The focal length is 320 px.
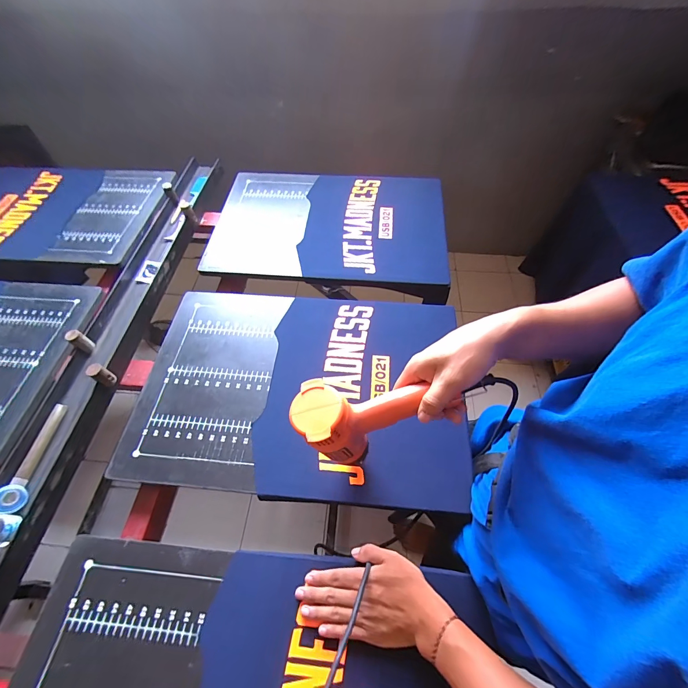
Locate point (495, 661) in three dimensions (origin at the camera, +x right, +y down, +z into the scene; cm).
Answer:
(15.7, 32.9, 33.6)

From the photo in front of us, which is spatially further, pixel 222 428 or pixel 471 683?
pixel 222 428

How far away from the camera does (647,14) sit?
0.914 m

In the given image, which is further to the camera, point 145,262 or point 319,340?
point 145,262

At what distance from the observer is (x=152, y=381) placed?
0.617 m

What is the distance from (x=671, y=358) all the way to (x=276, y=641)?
54.3 cm

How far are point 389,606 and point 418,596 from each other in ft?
0.126

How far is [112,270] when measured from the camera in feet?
2.641

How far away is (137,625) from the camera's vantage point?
42.5 cm

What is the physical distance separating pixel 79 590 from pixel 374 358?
0.564 metres

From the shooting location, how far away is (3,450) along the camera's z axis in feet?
1.843

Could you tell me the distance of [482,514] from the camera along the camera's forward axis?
16.36 inches

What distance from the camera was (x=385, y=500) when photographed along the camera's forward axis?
19.86 inches

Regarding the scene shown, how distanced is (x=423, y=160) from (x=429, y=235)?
2.577 ft

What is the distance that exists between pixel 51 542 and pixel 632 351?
1.880 meters

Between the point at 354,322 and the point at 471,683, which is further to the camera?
the point at 354,322

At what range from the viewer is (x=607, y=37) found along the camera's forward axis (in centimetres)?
94.7

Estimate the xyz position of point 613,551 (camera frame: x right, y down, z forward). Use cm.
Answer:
(20.0, 15.4, 24.0)

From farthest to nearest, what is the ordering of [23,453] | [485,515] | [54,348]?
[54,348], [23,453], [485,515]

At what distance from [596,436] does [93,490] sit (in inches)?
72.26

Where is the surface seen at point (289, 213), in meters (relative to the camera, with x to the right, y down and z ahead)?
(-0.152, -0.363, 0.898)

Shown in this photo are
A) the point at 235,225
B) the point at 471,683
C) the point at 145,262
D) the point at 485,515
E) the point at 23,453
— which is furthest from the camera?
the point at 235,225

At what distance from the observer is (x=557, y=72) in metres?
1.045
